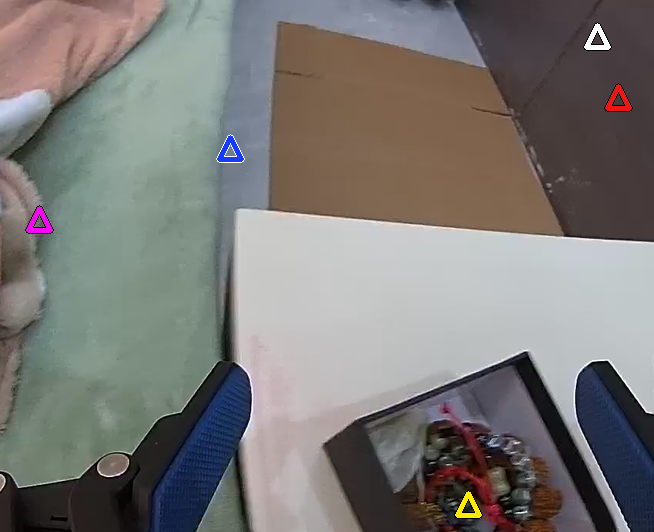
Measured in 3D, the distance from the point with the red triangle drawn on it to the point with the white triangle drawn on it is 0.179 m.
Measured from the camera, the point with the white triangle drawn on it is 0.889 m away.
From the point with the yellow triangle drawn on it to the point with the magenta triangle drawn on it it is 0.273 m.
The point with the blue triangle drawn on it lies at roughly 0.911 m from the camera.
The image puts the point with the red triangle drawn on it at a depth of 0.843 m.
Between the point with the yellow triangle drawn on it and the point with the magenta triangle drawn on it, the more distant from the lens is the point with the magenta triangle drawn on it.
